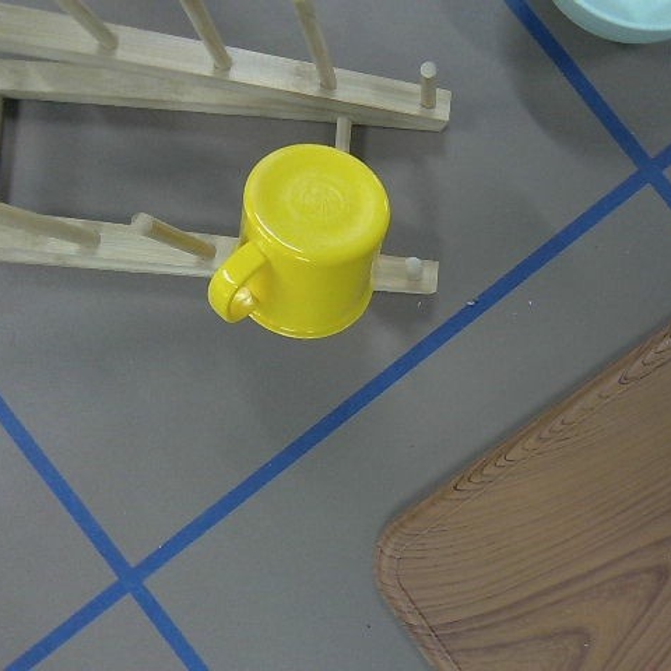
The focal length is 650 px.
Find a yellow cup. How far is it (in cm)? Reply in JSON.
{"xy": [297, 276], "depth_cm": 29.0}
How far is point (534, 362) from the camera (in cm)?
39.1
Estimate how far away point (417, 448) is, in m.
0.390
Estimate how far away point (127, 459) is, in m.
0.390
